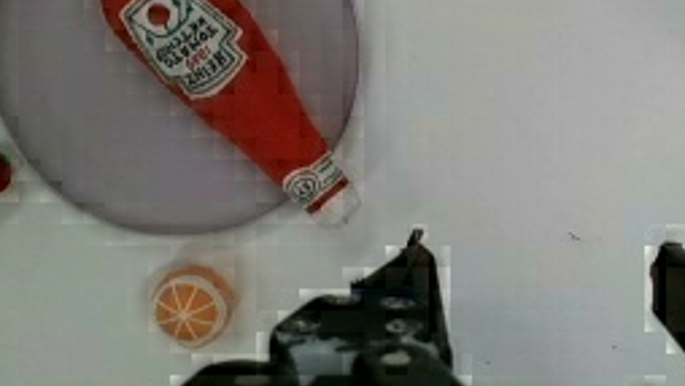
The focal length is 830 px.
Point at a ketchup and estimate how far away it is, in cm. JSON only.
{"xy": [227, 79], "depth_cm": 50.8}
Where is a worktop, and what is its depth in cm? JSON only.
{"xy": [559, 41], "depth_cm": 55.4}
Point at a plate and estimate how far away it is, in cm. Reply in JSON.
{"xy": [60, 149], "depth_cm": 55.1}
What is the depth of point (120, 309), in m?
0.56
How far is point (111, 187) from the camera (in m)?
0.55
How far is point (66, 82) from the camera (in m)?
0.55
